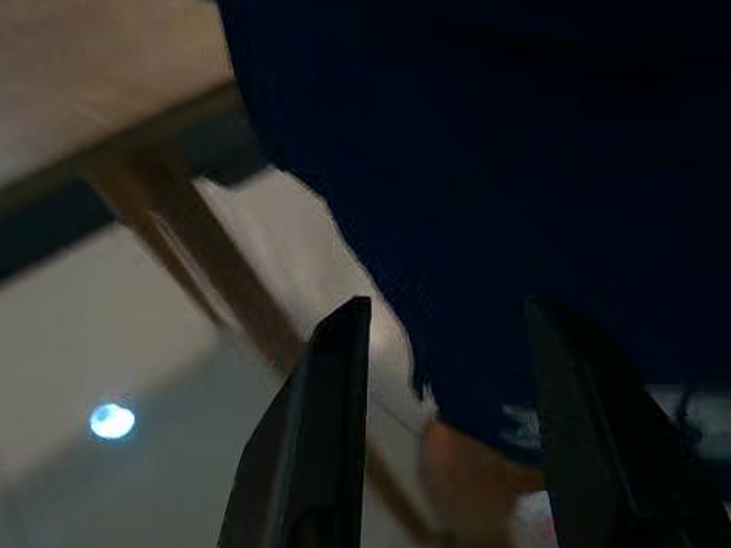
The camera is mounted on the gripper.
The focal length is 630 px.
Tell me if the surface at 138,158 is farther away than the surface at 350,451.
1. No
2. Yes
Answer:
2
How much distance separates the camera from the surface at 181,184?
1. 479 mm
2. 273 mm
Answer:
1
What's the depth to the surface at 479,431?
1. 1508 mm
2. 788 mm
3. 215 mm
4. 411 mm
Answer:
4
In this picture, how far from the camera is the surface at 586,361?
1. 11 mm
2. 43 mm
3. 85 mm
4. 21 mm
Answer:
3
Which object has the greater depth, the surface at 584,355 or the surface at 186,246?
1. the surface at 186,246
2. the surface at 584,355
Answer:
1
